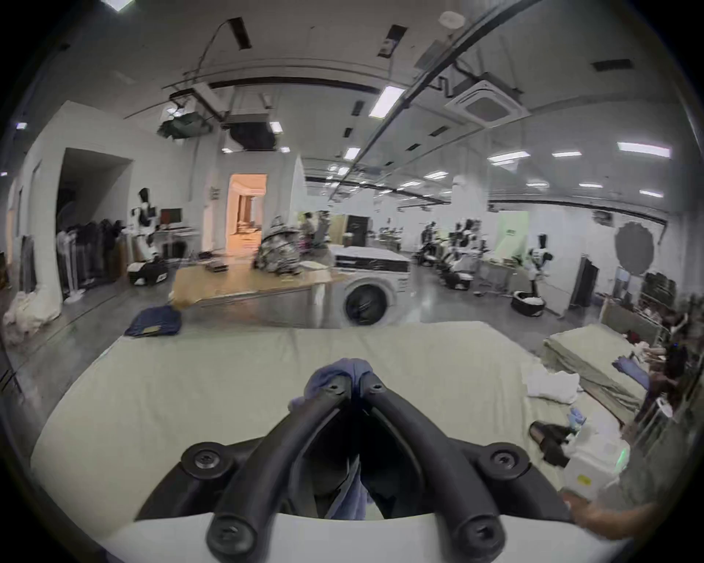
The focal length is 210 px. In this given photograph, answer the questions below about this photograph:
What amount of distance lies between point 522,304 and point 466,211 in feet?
13.075

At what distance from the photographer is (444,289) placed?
13.790 ft

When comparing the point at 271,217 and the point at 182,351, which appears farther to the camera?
the point at 271,217

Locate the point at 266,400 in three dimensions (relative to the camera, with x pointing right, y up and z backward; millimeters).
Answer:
(-246, -339, -504)

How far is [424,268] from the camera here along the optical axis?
624.5 centimetres

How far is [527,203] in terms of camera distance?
21.598 ft

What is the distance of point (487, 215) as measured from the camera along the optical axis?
5945 millimetres

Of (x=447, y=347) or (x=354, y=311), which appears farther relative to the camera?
(x=354, y=311)

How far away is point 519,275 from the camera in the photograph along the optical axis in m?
3.938

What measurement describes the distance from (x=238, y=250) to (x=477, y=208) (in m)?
7.781

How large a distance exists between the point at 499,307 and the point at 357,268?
11.477 ft

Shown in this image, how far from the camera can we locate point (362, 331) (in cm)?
99.6

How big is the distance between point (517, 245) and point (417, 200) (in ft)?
15.412

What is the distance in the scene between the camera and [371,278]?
1494mm

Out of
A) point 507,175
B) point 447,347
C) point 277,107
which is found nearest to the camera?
point 447,347

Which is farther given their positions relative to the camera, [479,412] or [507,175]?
[507,175]

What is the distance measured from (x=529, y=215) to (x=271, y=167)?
698.2cm

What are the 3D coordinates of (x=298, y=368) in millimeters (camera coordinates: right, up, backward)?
(-186, -299, -671)

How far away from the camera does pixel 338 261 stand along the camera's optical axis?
142.4 centimetres

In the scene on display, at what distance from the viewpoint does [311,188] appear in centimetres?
754.8

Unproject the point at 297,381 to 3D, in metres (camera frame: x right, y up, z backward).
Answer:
(-0.177, -0.318, -0.609)

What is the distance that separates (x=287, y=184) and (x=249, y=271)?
5393 mm

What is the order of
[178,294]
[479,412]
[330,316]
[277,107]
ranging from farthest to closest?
1. [277,107]
2. [330,316]
3. [178,294]
4. [479,412]
